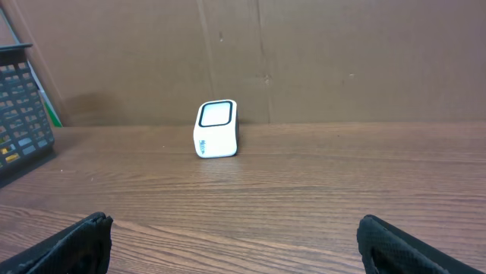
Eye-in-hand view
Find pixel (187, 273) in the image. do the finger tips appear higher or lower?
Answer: higher
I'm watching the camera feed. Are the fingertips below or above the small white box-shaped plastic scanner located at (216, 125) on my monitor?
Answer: below
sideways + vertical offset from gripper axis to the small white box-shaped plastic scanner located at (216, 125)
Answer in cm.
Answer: 5.3 cm left, 12.5 cm down
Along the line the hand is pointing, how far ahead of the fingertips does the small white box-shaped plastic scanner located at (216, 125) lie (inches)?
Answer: roughly 16.0 in
